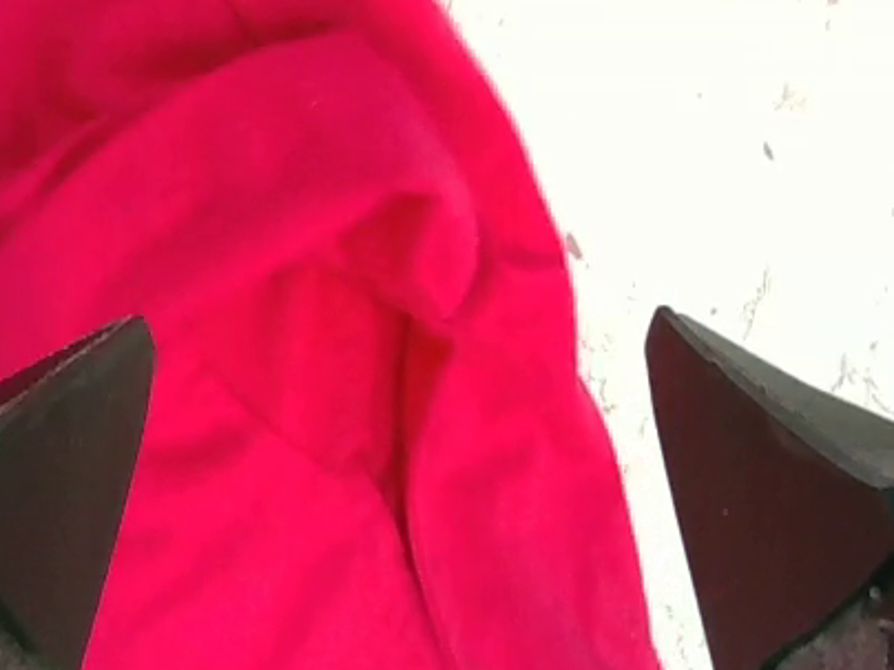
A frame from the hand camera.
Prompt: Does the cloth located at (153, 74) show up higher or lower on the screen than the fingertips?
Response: In the 2D image, the cloth located at (153, 74) appears higher than the fingertips.

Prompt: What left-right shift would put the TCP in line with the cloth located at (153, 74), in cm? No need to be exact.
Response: It comes to 7 cm left.

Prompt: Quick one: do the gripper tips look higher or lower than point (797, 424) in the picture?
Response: The gripper tips are higher in the picture.

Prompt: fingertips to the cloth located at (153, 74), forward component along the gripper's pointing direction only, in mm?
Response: Looks like 98 mm.

